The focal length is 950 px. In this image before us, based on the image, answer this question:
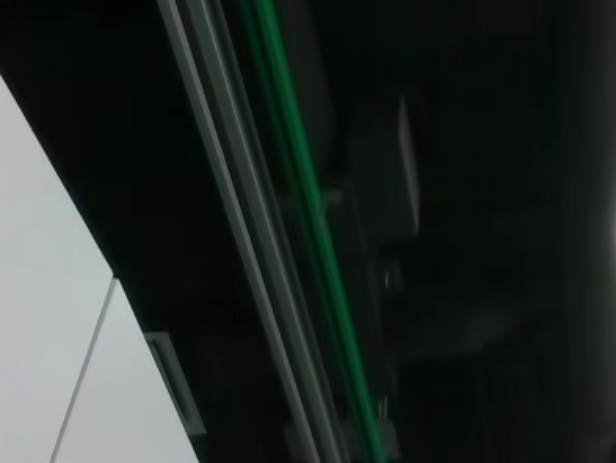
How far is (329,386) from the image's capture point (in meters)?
2.730

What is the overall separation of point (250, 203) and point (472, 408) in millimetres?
1306

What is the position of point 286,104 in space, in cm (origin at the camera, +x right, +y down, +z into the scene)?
(-4.6, -26.8, 202.0)

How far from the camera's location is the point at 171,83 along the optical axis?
2161 millimetres

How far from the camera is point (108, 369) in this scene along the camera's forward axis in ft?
2.599

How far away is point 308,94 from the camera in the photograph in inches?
89.73

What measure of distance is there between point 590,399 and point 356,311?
0.801 meters

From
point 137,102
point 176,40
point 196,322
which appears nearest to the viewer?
point 176,40

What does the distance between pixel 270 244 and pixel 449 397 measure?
1099 mm

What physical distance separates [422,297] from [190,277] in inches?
27.13

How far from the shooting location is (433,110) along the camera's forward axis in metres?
2.413

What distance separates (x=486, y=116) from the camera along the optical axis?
2419mm

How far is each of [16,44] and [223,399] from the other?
4.020ft

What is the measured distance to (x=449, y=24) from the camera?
7.483 ft

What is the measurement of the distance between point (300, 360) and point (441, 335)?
52.5 cm

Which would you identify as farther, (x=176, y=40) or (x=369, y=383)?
(x=369, y=383)

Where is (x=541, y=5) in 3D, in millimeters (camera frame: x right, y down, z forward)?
(524, -511, 2244)

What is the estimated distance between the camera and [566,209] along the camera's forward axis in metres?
2.569

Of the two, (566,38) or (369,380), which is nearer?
(566,38)

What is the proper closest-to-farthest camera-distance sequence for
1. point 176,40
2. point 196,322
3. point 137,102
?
point 176,40 < point 137,102 < point 196,322

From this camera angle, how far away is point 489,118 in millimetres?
2422

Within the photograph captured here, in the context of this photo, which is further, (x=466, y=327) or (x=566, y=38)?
(x=466, y=327)

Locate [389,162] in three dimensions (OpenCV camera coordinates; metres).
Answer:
(0.209, -0.178, 2.496)
